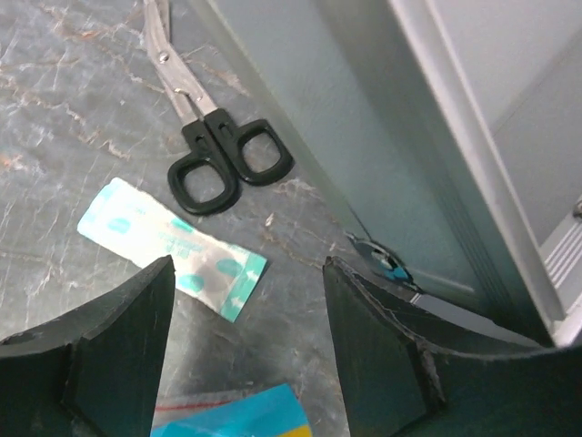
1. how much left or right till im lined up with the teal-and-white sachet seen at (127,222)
58 millimeters to the left.
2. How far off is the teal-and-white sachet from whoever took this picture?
Looks like 188 millimeters.
